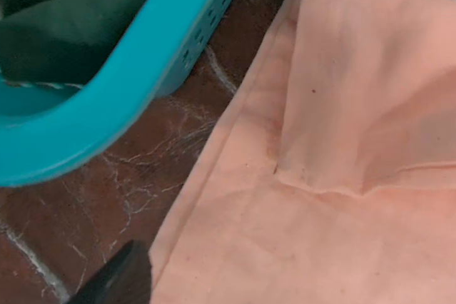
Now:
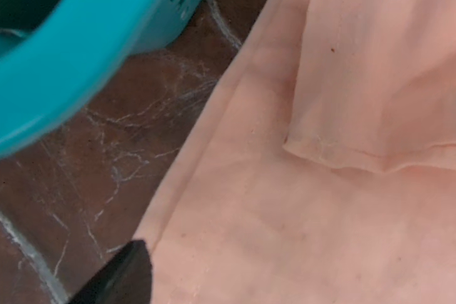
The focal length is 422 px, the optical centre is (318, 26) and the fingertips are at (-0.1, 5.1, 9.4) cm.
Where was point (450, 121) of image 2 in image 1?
[415, 148]
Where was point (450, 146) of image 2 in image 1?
[414, 169]
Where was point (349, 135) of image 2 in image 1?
[330, 164]
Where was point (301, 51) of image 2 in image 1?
[287, 93]
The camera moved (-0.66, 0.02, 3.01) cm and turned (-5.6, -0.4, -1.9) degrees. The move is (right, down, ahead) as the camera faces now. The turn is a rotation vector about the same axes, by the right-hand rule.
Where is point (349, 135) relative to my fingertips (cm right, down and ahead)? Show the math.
Match in image 1: (330, 164)
Lens distortion: small
Without the rotation = (330, 164) rotated by (5.6, 0.4, 1.9) degrees = (329, 120)
Shift in x = 329 − 349 = -20 px
Pixels from centre = 329 − 318 = 11 px
Depth = (focal length × move right − pixels from centre × move ahead) ÷ shift = (422 × (-0.66) − 11 × 3.01) ÷ (-20) = (-278.52 − 33.11) ÷ (-20) = -311.63 ÷ (-20) = 15.6 cm
Right of the camera ≈ 1.1 cm
Down from the camera ≈ 3.8 cm
Offset = (right, down, depth) − fingertips = (1.1, 3.8, 15.6) − (-0.1, 5.1, 9.4) = (1.2, -1.3, 6.2) cm
Between the fingers? no
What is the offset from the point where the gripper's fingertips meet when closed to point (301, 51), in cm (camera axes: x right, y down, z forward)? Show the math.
Match in image 1: (287, 93)
Lens distortion: small
Without the rotation = (287, 93) rotated by (5.6, 0.4, 1.9) degrees = (289, 50)
Shift in x = 289 − 301 = -12 px
Pixels from centre = 289 − 318 = -29 px
Depth = (focal length × move right − pixels from centre × move ahead) ÷ shift = (422 × (-0.66) − (-29) × 3.01) ÷ (-12) = (-278.52 − (-87.29)) ÷ (-12) = -191.23 ÷ (-12) = 15.9 cm
Right of the camera = (x − centre x) × depth ÷ focal length = (301 − 318) × 15.9 ÷ 422 = -0.6 cm
Down from the camera = (y − centre y) × depth ÷ focal length = (51 − 26) × 15.9 ÷ 422 = 0.9 cm
Offset = (right, down, depth) − fingertips = (-0.6, 0.9, 15.9) − (-0.1, 5.1, 9.4) = (-0.5, -4.2, 6.5) cm
Between the fingers? no
